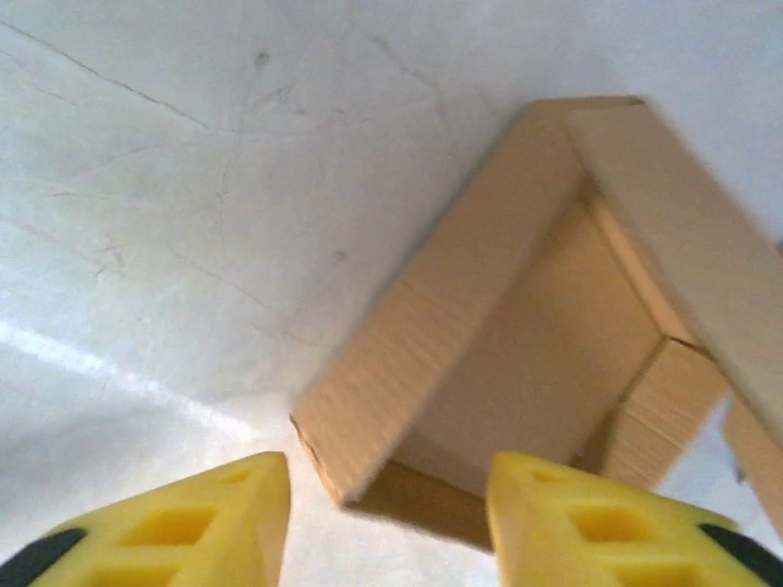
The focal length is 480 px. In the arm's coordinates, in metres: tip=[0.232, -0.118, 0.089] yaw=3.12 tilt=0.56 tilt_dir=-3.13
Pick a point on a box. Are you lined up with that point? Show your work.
Box: at (569, 308)
Spot straight below the gripper: (258, 322)
Error right in the picture ≈ 0.148 m
Error up in the picture ≈ -0.033 m (measured parallel to the ground, though from here the point appears above the landing spot)
Picture right, in the arm's axes = (cos(yaw), sin(yaw)) = (cos(3.12), sin(3.12)) = (-1.000, 0.022)
Picture up, in the arm's axes = (-sin(yaw), cos(yaw)) = (-0.022, -1.000)
Move = error right × picture right + error up × picture up = 0.148 × (-1.000, 0.022) + (-0.033) × (-0.022, -1.000) = (-0.147, 0.036) m
Goal = tip + move = (0.232, -0.118) + (-0.147, 0.036) = (0.085, -0.082) m
Length of the move = √((-0.147)² + 0.036²) = 0.151 m
Lined up (within 0.02 m)? 0.151 ≥ 0.02, so no
